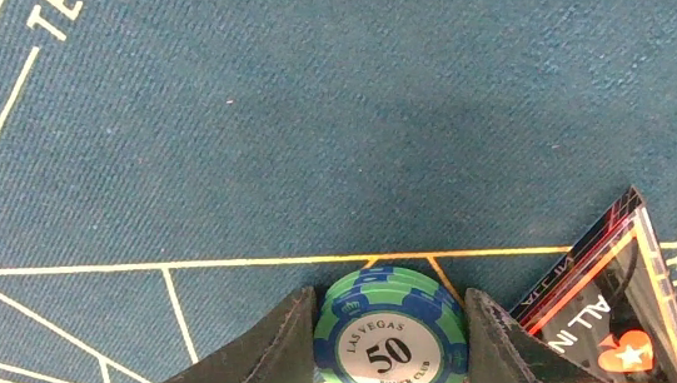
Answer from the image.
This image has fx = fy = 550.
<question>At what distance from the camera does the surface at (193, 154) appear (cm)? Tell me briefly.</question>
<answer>I'd estimate 13.7 centimeters.</answer>
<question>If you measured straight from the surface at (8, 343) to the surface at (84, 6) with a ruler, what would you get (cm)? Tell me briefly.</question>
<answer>11.0 centimeters</answer>
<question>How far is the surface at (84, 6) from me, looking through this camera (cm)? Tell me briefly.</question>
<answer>Depth: 12.7 centimeters.</answer>
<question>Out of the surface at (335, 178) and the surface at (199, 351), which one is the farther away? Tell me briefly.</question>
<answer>My answer is the surface at (199, 351).</answer>
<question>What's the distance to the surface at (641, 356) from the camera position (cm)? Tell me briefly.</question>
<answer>Its depth is about 13.6 centimeters.</answer>
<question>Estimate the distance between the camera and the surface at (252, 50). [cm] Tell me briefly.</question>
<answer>That's 12.4 centimeters.</answer>
